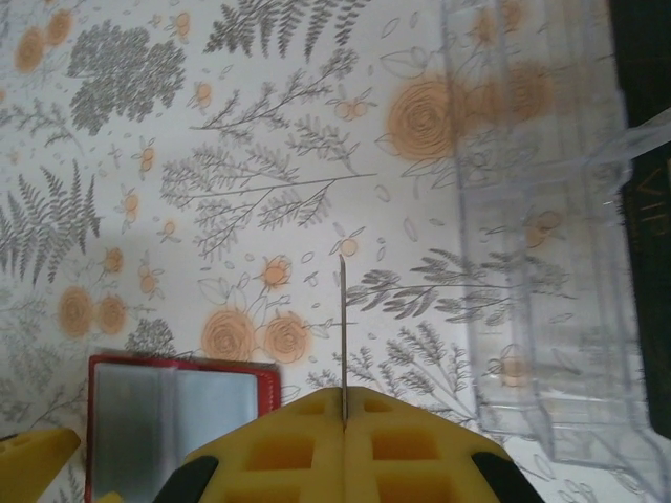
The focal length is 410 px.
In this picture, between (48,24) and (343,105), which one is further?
(48,24)

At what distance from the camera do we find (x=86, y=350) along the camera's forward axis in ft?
0.996

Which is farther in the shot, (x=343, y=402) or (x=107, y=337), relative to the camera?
(x=107, y=337)

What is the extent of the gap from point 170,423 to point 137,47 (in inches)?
10.51

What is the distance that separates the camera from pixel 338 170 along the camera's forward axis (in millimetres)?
228

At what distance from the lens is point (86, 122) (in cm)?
31.9

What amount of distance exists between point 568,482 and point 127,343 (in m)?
0.275

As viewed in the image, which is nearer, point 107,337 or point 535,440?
point 535,440

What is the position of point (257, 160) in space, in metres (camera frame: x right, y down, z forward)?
(-0.050, -0.055, 0.251)

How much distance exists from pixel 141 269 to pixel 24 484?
0.506 feet

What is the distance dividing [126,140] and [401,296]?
0.233m

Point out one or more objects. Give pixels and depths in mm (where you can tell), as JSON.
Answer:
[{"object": "clear plastic slotted rack", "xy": [545, 241]}, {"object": "card holder", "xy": [178, 414], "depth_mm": 252}, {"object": "thin credit card", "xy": [342, 325]}]

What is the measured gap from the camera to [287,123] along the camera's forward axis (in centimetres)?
24.4

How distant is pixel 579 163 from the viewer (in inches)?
7.09

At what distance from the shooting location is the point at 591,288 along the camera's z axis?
17.5 cm

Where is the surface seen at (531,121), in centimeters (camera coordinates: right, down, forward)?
(9.0, -6.1, 18.9)

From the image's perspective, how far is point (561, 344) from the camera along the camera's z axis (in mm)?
179

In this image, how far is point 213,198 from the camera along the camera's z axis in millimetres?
263
